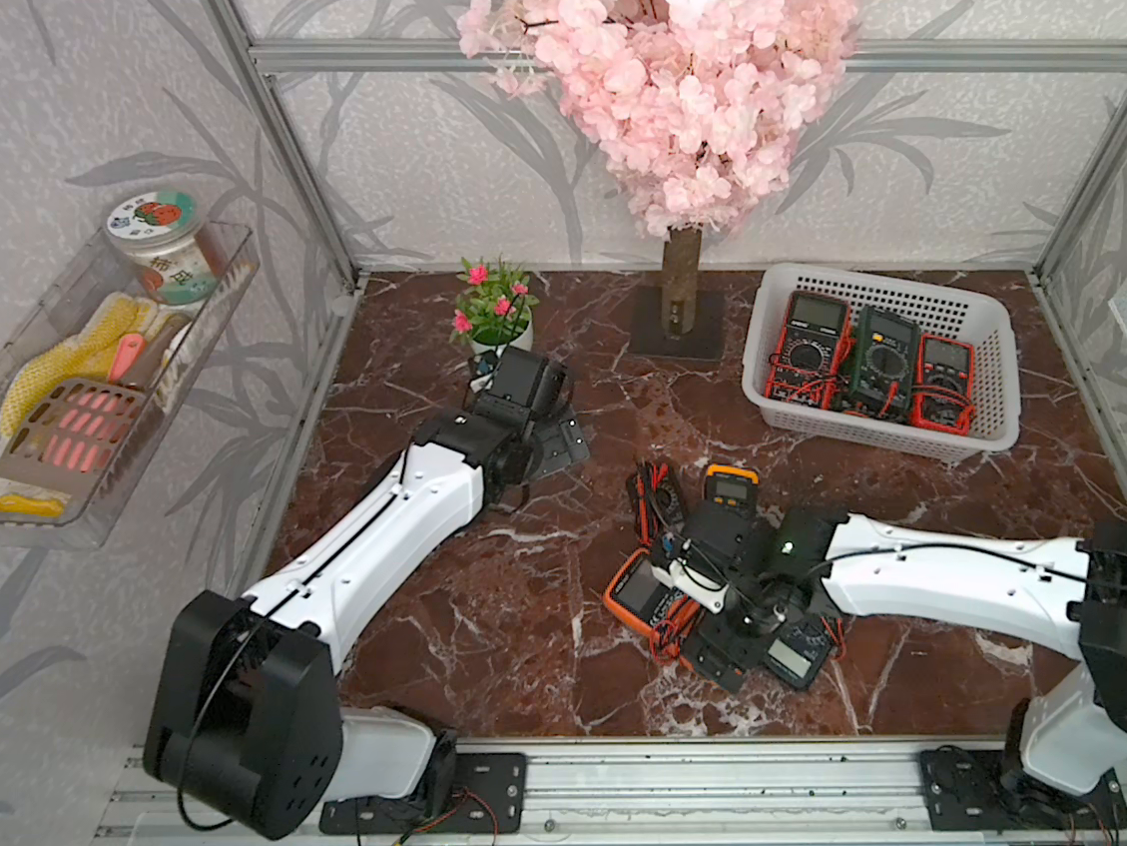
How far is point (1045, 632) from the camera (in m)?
0.47
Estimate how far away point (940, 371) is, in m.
1.03
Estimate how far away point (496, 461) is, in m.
0.60
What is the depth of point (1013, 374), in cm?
97.4
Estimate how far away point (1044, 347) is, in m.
1.15
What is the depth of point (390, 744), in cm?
58.7
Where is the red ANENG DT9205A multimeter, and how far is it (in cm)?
(810, 363), 100.3 cm
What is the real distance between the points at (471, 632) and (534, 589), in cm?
8.5
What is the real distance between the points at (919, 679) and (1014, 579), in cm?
41.8
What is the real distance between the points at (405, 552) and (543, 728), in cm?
39.6
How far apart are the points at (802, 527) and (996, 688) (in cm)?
41.2
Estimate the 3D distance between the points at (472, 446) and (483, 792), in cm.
40.3
